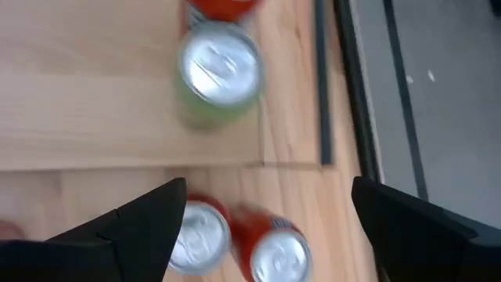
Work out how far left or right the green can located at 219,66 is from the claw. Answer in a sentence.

The left-right offset of the green can located at 219,66 with respect to the end effector is 30 millimetres to the left.

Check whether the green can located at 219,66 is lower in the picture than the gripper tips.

No.

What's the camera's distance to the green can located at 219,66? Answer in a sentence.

Measured from the camera, the green can located at 219,66 is 164 millimetres away.

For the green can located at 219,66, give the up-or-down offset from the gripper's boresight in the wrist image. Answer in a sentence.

To line the gripper up with the green can located at 219,66 in its own frame, it must move 44 millimetres up.

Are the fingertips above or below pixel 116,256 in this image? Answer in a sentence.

The fingertips appear above pixel 116,256 in the image.

